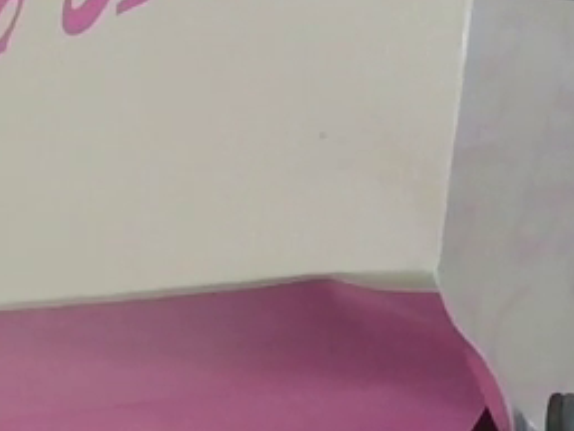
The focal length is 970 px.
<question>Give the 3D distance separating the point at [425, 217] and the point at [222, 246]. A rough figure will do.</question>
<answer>3 cm</answer>
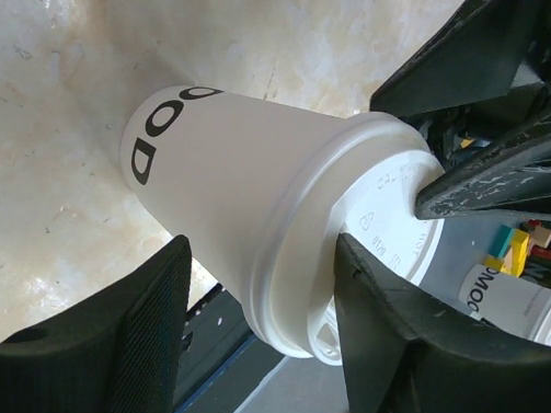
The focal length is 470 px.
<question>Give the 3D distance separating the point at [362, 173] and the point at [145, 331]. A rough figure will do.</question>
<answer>8 cm</answer>
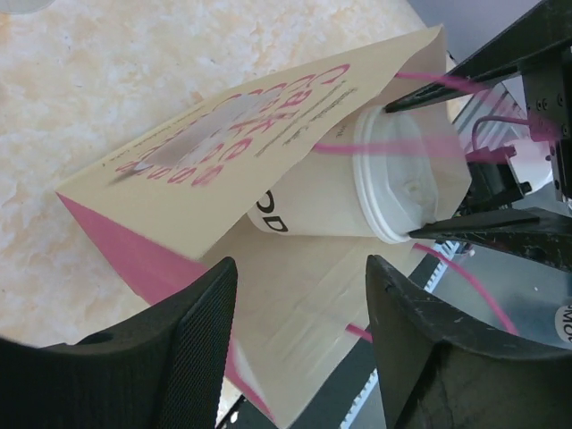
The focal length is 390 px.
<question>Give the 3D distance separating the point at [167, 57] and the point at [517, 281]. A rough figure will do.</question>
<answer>63 cm</answer>
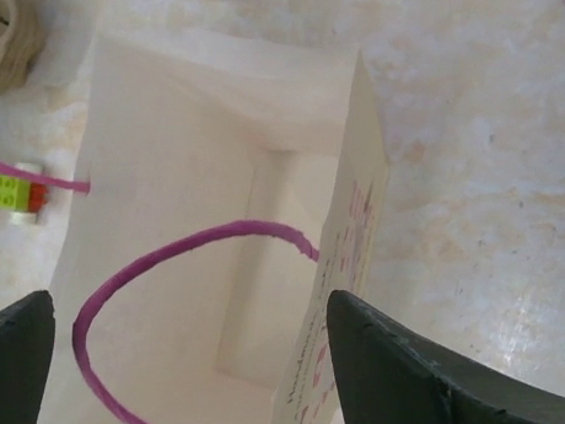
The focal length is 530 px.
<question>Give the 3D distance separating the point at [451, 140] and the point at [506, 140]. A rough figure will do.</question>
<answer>4 cm</answer>
